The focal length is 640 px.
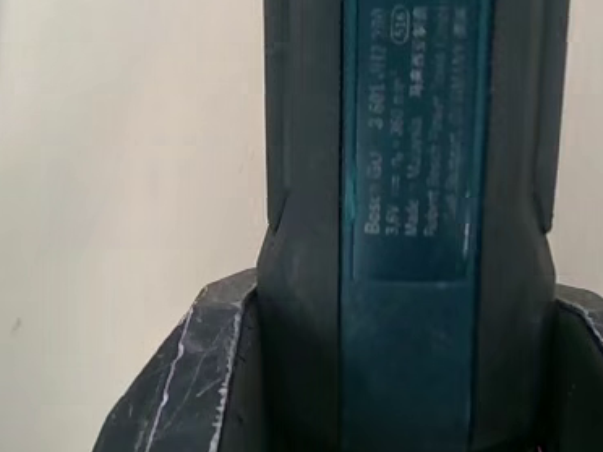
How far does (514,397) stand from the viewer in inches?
2.86

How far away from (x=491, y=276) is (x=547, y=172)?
0.042 feet

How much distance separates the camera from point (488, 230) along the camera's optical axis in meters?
0.065

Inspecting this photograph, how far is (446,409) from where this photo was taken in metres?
0.070

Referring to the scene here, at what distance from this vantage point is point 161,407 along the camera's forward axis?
0.064 m

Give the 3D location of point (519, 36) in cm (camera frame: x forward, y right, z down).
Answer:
(6.2, 2.2, -1.9)

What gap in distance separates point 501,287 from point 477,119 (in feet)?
0.061

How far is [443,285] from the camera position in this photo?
0.067 meters

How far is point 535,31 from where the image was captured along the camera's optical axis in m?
0.063

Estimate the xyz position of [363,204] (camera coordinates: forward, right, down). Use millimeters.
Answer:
(66, 7, -2)

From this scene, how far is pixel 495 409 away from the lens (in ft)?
0.234

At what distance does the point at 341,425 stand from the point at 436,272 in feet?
0.068

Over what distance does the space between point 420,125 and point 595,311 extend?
0.033m

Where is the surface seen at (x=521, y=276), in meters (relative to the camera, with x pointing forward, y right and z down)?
(0.068, 0.024, 0.006)

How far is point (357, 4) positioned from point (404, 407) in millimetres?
43

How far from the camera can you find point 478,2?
0.061 metres

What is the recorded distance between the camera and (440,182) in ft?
0.210
